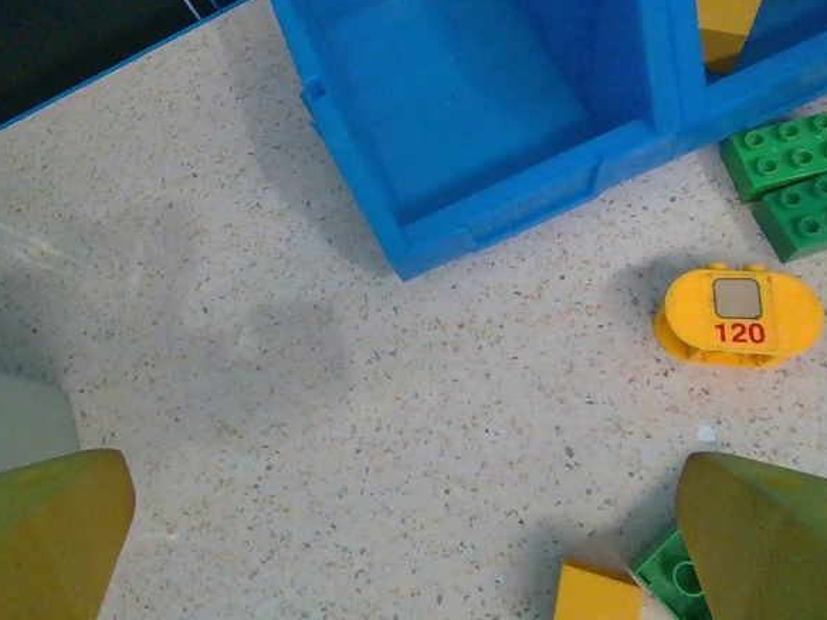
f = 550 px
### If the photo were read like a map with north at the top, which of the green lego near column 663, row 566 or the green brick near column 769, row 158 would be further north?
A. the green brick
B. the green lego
A

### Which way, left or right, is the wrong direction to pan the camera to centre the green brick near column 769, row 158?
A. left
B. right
A

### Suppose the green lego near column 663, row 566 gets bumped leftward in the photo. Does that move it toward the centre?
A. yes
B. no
A

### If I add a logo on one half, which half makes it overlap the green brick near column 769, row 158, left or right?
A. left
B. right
B

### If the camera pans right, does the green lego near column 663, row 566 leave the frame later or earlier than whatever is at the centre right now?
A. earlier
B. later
B

